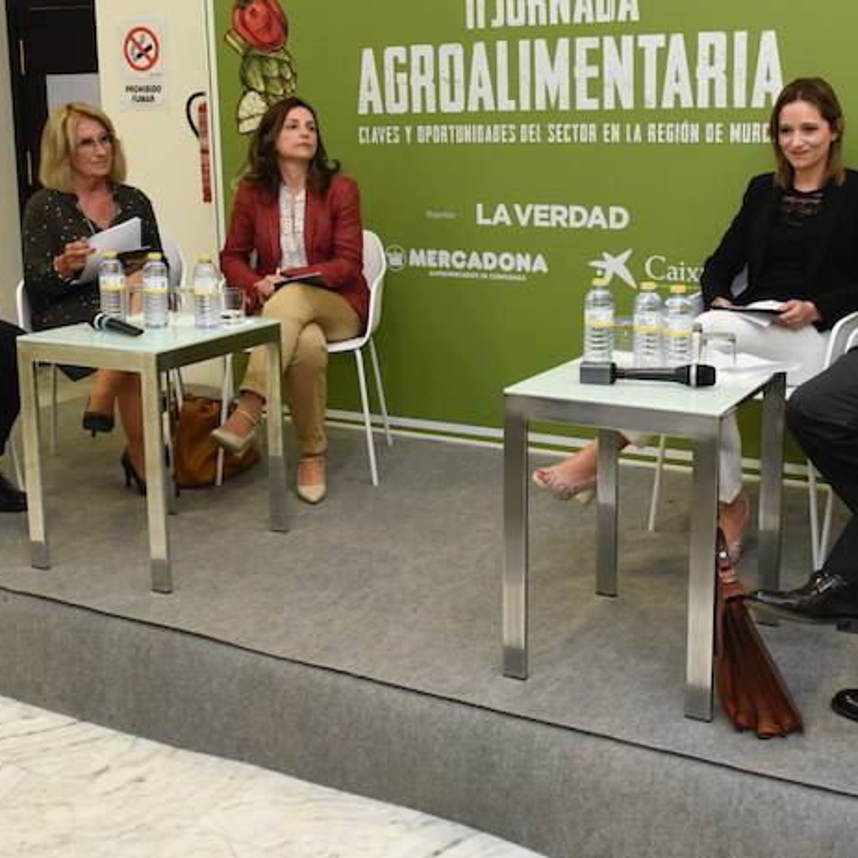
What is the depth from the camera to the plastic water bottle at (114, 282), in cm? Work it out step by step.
Edge pixels: (112, 254), (112, 317)
Actual span parallel to the image plane ≈ 17.5 cm
Span in the image = 317 − 254 = 63 px
Focal length ≈ 1150 px
Distance = focal length × actual span ÷ span in the image = 1150 × 17.5 ÷ 63 = 319.4 cm
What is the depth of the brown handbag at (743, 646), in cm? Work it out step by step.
Edge pixels: (717, 533), (803, 729)
Actual span parallel to the image plane ≈ 41.7 cm
Span in the image = √((803 − 717)² + (729 − 533)²) = 214 px
Distance = focal length × actual span ÷ span in the image = 1150 × 41.7 ÷ 214 = 224.1 cm
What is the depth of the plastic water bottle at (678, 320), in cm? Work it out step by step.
Edge pixels: (681, 284), (678, 365)
Actual span parallel to the image plane ≈ 17.4 cm
Span in the image = √((681 − 678)² + (365 − 284)²) = 81 px
Distance = focal length × actual span ÷ span in the image = 1150 × 17.4 ÷ 81 = 247.0 cm
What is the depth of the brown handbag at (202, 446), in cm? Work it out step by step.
Edge pixels: (203, 395), (203, 488)
Actual span parallel to the image plane ≈ 30.2 cm
Span in the image = 488 − 395 = 93 px
Distance = focal length × actual span ÷ span in the image = 1150 × 30.2 ÷ 93 = 373.4 cm
